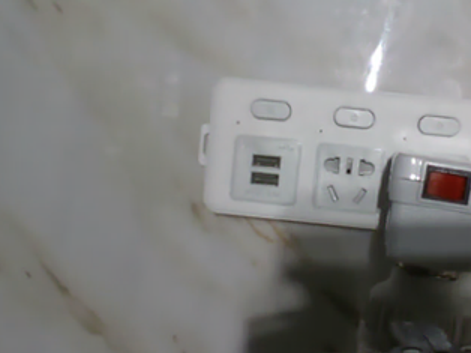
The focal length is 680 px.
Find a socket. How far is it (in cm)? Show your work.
Pixel: (348, 164)
Edge pixels: (345, 209), (351, 146)
Span in pixels = √((351 − 345)² + (209 − 146)²) = 63 px
Real span ≈ 3.1 cm
Depth = focal length × real span ÷ span in pixels = 680 × 3.1 ÷ 63 = 33.5 cm
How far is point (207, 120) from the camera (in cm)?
36.8
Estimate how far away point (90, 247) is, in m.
0.37
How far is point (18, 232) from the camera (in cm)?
37.6
